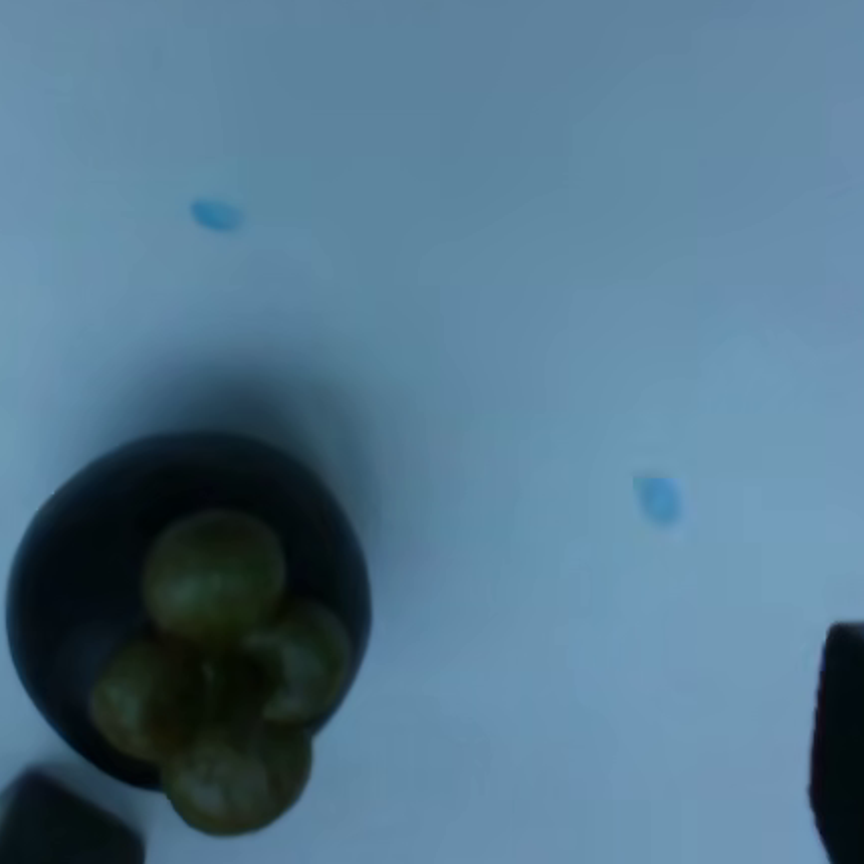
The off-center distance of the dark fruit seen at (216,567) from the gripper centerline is 2.0 centimetres left.
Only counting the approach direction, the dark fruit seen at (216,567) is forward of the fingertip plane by 6.7 centimetres.
